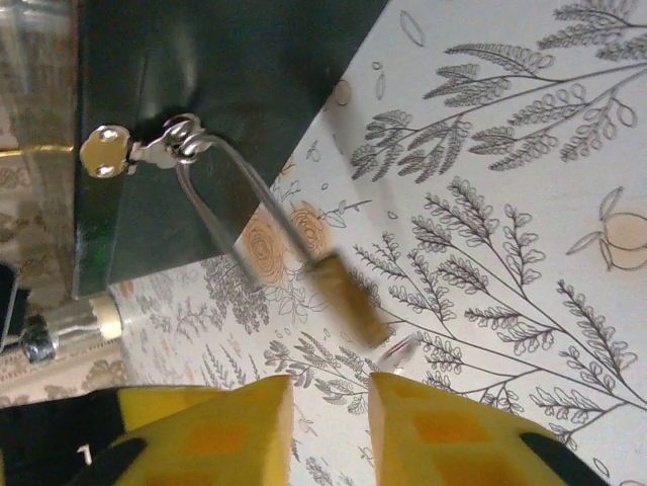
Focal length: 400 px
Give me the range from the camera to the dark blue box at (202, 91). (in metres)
0.118 m
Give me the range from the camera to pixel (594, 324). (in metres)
0.099 m
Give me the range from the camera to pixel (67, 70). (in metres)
0.099 m
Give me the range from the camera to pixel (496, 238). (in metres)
0.113 m
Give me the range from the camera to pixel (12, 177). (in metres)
0.606 m
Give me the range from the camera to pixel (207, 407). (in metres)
0.074 m
